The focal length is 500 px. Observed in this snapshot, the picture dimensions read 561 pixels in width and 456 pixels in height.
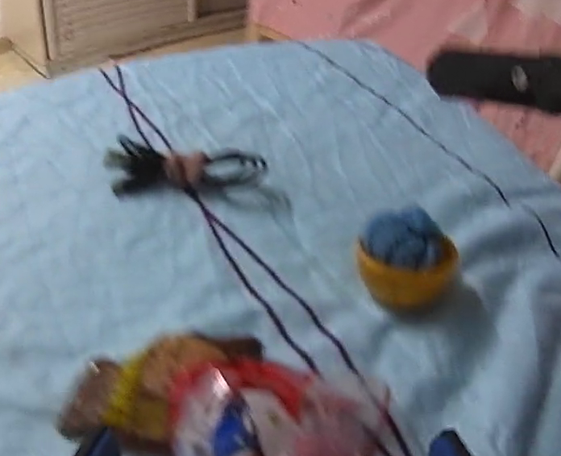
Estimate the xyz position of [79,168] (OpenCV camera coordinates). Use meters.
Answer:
(-0.106, -0.035, 0.250)

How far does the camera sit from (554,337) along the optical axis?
7.63 inches

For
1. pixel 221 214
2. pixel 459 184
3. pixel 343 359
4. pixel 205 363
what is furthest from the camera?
pixel 459 184

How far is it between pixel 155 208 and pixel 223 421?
0.133m

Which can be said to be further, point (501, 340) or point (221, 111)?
point (221, 111)

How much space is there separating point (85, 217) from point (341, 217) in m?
0.122

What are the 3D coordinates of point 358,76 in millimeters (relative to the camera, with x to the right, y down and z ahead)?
(60, -119, 372)

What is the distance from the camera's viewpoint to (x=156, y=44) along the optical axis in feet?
7.378

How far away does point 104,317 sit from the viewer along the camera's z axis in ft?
0.588

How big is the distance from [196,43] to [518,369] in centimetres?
237.3

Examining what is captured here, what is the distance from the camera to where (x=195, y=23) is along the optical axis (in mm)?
2338

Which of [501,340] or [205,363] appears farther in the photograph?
[501,340]

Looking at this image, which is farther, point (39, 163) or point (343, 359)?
point (39, 163)

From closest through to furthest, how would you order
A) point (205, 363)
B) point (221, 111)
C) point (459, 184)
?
point (205, 363) → point (459, 184) → point (221, 111)

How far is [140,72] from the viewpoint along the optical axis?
1.123 ft

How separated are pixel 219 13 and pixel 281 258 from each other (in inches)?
99.22

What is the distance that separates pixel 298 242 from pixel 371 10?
151.6cm

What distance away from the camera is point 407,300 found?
0.618ft

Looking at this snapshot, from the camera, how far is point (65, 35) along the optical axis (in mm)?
1915

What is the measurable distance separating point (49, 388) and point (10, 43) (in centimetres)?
266.9

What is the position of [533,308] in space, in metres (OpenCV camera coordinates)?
(0.116, 0.033, 0.205)

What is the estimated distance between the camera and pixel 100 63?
210.3cm

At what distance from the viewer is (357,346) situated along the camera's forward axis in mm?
181
